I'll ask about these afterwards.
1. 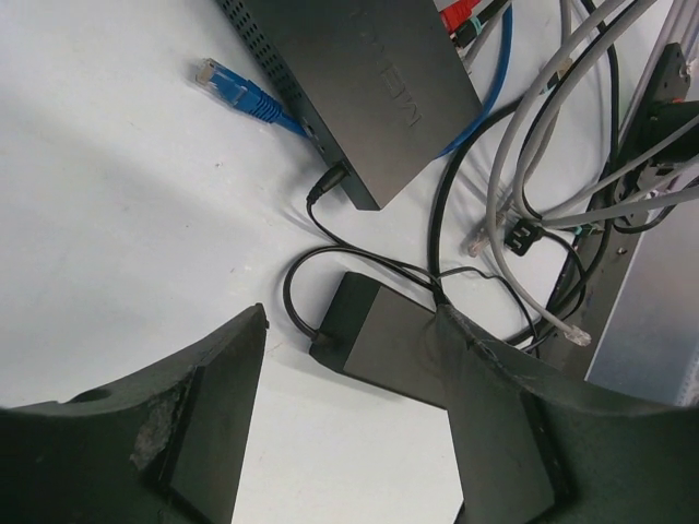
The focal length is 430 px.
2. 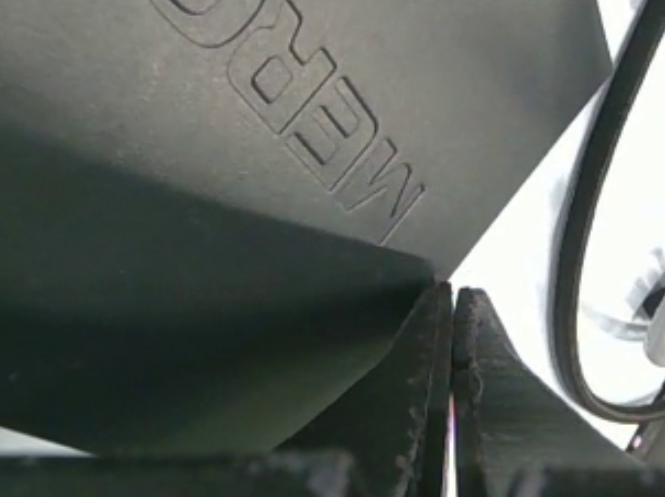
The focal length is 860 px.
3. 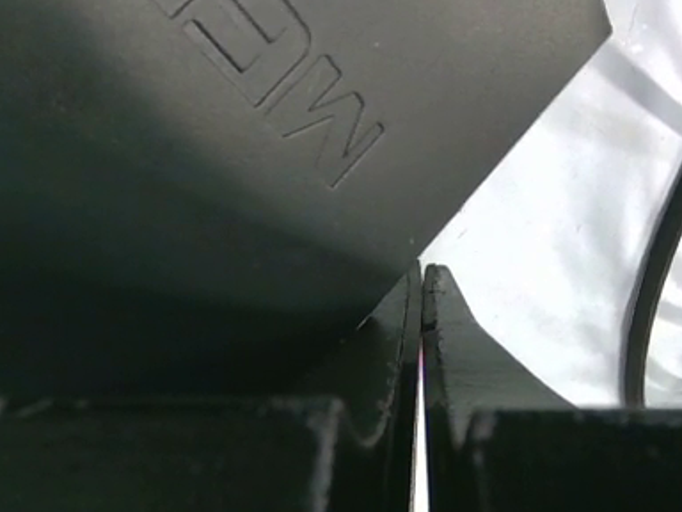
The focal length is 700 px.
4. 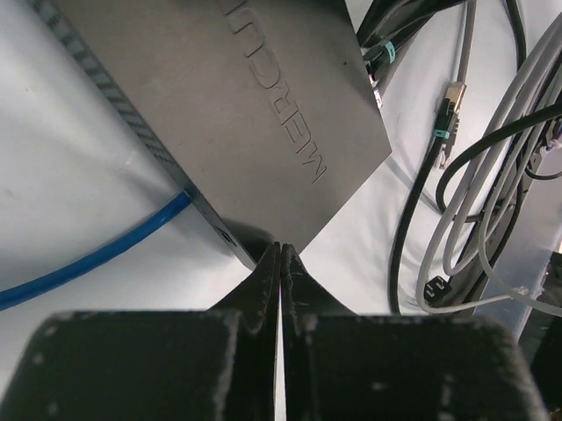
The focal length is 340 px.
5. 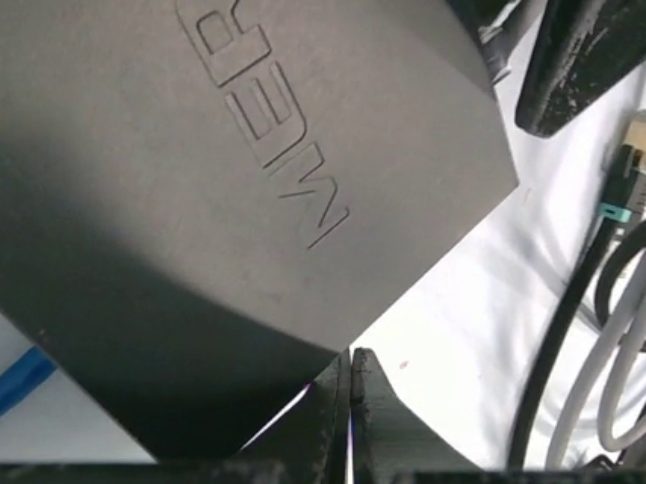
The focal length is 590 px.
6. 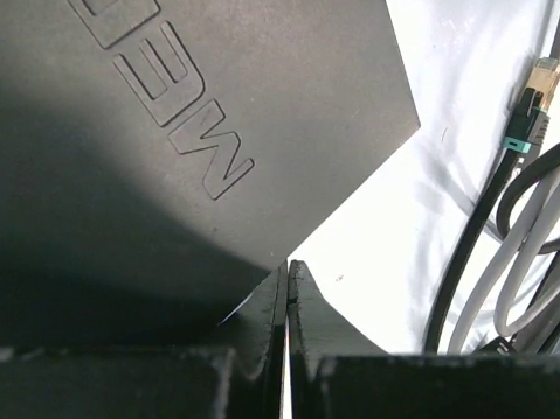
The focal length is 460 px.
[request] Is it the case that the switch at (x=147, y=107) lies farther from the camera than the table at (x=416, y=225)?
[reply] no
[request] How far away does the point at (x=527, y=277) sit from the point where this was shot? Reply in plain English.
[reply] The camera sees the point at (x=527, y=277) at a depth of 320 mm.
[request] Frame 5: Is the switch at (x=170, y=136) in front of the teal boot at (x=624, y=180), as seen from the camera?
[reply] yes
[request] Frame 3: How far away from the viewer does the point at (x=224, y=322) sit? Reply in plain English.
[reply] In camera coordinates, the point at (x=224, y=322) has a depth of 95 mm.
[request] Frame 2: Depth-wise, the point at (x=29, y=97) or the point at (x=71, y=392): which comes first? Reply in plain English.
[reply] Of the point at (x=29, y=97) and the point at (x=71, y=392), the one in front from the camera's view is the point at (x=29, y=97).
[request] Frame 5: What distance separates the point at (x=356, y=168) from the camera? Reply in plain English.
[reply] The z-distance from the camera to the point at (x=356, y=168) is 117 mm.
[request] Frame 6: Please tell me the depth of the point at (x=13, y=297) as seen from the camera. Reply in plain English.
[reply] The depth of the point at (x=13, y=297) is 73 mm.
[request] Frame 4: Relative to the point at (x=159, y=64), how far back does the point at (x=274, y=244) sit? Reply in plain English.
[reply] Relative to the camera, the point at (x=274, y=244) is deeper than the point at (x=159, y=64) by 46 mm.
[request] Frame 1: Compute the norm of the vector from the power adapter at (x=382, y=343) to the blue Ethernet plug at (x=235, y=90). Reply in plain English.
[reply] The distance separating the power adapter at (x=382, y=343) and the blue Ethernet plug at (x=235, y=90) is roughly 156 mm.
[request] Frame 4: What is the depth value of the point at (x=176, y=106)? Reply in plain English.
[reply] The image puts the point at (x=176, y=106) at a depth of 110 mm.
